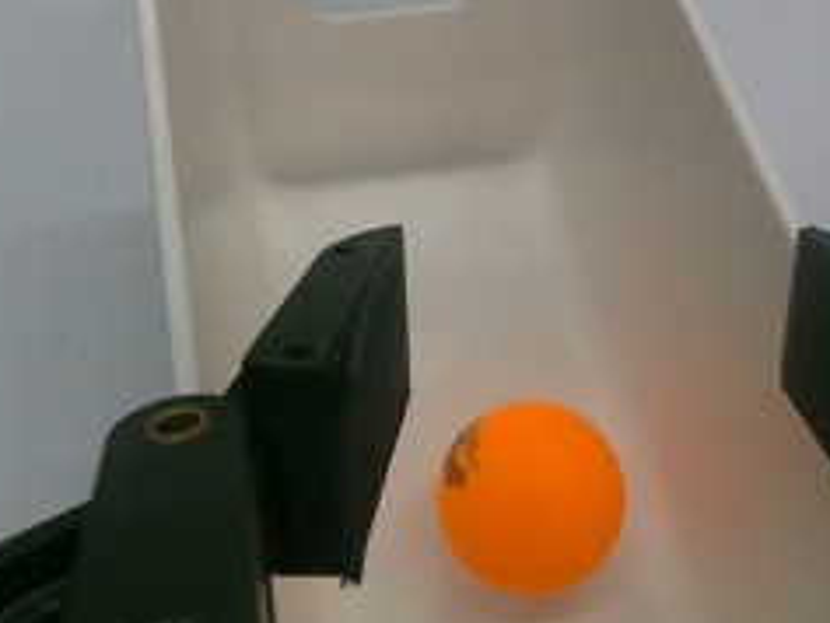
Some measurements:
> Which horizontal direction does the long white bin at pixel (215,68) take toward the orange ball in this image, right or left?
right
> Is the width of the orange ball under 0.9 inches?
no
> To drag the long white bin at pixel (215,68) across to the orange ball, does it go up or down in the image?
down
